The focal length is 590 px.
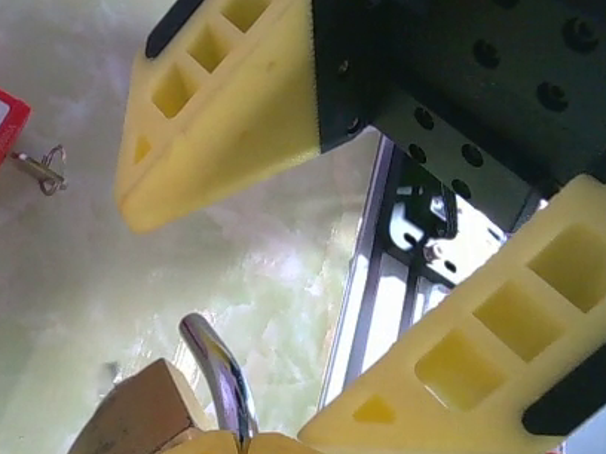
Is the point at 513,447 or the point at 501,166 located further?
the point at 501,166

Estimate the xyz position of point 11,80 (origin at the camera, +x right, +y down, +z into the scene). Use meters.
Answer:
(-0.125, -0.063, 0.239)

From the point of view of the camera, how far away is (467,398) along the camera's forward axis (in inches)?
3.71

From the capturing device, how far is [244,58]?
0.122 meters

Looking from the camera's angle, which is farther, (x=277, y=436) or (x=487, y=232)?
(x=487, y=232)

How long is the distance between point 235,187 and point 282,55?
0.120 feet

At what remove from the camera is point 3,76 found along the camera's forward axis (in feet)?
0.780

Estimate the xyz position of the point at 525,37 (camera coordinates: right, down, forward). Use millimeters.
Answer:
(41, -36, 116)

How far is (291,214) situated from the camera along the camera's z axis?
31.4cm

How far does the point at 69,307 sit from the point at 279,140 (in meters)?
0.128

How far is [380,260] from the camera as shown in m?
0.347

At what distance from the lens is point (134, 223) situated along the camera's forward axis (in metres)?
0.130

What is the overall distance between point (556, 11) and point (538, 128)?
27 mm

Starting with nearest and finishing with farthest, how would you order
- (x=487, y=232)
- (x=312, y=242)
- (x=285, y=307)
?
(x=285, y=307) → (x=312, y=242) → (x=487, y=232)

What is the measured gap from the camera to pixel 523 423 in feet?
0.292

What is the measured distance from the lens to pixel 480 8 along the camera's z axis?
0.120m

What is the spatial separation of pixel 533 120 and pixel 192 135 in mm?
72

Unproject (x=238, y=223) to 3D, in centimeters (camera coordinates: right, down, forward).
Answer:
(-3.3, -0.2, 29.1)

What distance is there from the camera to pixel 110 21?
0.919ft

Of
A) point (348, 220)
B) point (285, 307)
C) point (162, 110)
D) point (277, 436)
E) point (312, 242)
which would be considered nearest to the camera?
point (277, 436)

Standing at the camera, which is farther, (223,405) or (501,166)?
(501,166)

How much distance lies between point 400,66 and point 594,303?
0.085m

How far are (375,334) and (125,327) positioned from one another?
0.475 ft
